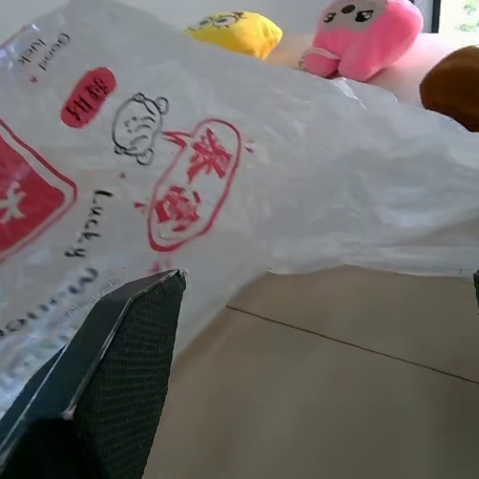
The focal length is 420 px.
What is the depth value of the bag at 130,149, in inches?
6.7
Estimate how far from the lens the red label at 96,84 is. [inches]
6.8
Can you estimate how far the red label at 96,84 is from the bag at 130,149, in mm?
32
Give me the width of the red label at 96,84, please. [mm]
14
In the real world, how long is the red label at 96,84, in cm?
3.0
